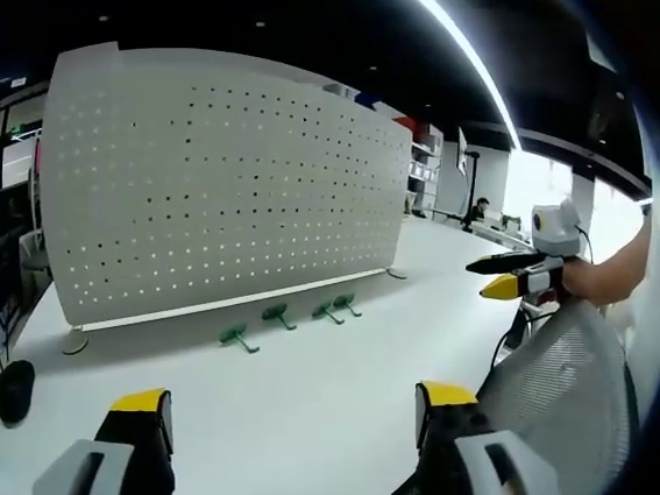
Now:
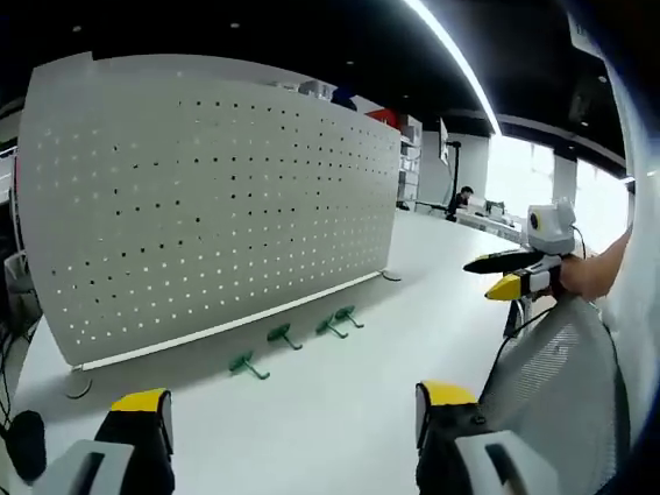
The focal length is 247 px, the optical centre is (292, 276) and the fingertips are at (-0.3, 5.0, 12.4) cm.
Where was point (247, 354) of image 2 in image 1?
[239, 328]
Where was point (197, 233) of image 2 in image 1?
[202, 208]
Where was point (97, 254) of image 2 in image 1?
[106, 219]
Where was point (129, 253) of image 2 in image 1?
[137, 220]
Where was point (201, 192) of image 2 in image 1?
[209, 171]
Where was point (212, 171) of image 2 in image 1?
[221, 152]
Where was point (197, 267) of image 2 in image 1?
[201, 240]
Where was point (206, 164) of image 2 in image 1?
[216, 145]
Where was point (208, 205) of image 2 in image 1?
[215, 184]
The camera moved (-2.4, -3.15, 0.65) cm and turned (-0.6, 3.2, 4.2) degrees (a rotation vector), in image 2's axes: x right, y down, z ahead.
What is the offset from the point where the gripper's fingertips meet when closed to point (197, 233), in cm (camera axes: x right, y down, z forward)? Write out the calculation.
In image 1: (202, 208)
Lens distortion: too large to triangulate
Depth ≈ 30.5 cm
Right of the camera ≈ -12.5 cm
Down from the camera ≈ -5.7 cm
Offset = (right, down, depth) − fingertips = (-12.5, -5.7, 30.5) − (-0.3, 5.0, 12.4) = (-12.2, -10.7, 18.1) cm
Between the fingers? no
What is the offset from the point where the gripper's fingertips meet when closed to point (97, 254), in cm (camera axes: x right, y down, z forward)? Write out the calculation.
In image 1: (106, 219)
Lens distortion: too large to triangulate
Depth ≈ 22.9 cm
Right of the camera ≈ -23.6 cm
Down from the camera ≈ -2.7 cm
Offset = (right, down, depth) − fingertips = (-23.6, -2.7, 22.9) − (-0.3, 5.0, 12.4) = (-23.3, -7.7, 10.5) cm
Between the fingers? no
